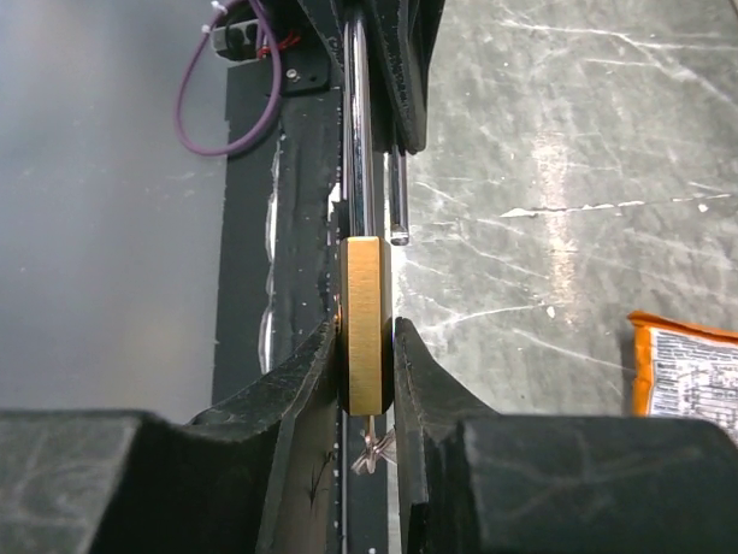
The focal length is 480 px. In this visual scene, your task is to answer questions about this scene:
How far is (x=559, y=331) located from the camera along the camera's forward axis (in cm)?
36.2

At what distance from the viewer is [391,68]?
0.460 feet

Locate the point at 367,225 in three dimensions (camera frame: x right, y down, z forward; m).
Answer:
(0.000, -0.013, 0.124)

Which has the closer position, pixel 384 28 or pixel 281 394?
pixel 281 394

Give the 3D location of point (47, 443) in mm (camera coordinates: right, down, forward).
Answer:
(-22, 12, 33)

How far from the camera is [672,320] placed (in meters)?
0.313

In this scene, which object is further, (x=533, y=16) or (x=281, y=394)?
(x=533, y=16)

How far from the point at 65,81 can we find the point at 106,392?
0.386 meters

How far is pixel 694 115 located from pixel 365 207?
1.266ft

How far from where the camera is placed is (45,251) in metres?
0.512

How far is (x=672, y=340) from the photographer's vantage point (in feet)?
1.010

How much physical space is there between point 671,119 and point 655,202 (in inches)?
2.98

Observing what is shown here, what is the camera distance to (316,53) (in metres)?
0.478

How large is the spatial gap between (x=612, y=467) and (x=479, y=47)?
481 mm

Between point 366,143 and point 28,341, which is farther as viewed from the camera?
point 28,341

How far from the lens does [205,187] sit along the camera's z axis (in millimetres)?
478

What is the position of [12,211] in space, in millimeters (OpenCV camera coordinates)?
(-403, -74, 541)

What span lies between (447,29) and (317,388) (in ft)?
1.504

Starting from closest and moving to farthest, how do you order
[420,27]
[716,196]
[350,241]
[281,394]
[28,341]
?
[281,394]
[350,241]
[420,27]
[716,196]
[28,341]

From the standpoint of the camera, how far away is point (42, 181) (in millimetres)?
541

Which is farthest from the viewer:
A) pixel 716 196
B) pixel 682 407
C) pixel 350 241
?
pixel 716 196

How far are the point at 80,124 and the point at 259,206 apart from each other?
0.883ft

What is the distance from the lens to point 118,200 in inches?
19.84
